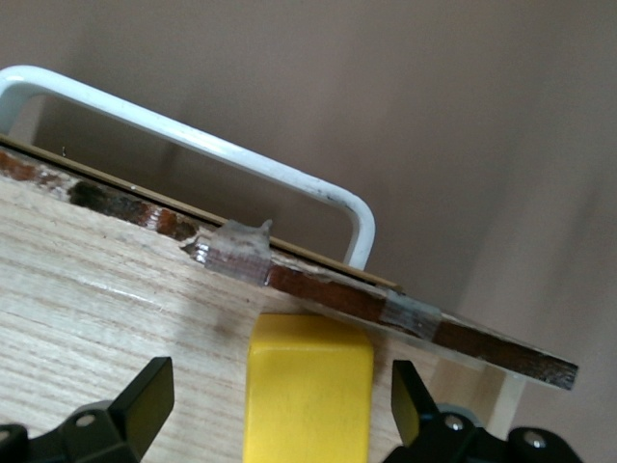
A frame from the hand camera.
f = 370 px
Question: Work out how far the gripper fingertips are from the yellow block at (308,387).
Answer: approximately 2.0 centimeters

